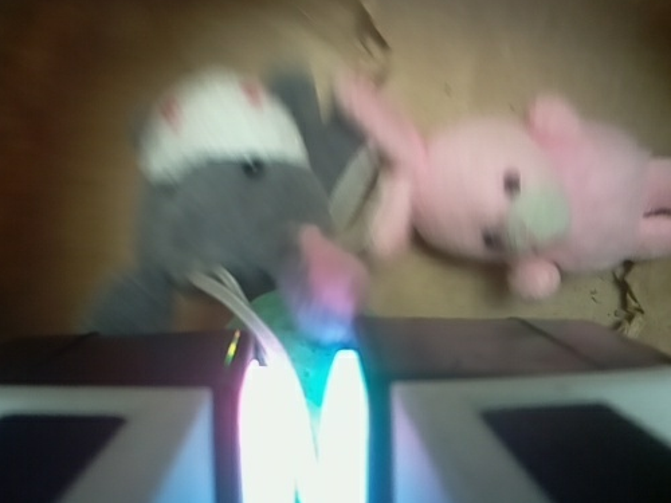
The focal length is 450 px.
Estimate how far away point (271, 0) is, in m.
0.14
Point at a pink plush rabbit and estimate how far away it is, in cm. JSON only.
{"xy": [545, 196], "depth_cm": 10.3}
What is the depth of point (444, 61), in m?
0.14
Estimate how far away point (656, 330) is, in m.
0.13
